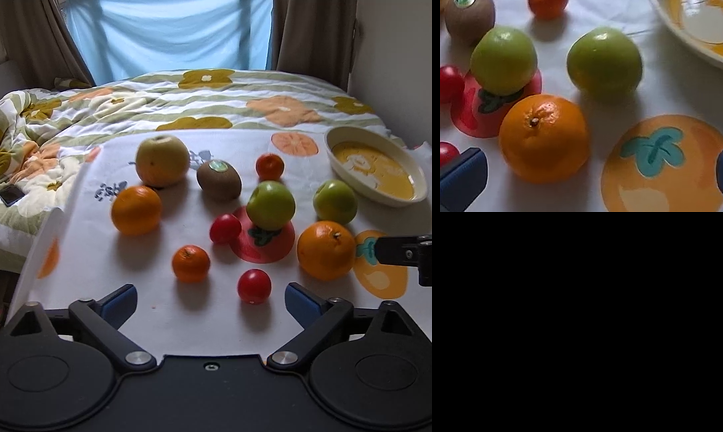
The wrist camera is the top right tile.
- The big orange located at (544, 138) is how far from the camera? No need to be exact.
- about 22 cm
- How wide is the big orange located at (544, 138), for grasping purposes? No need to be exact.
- about 6 cm
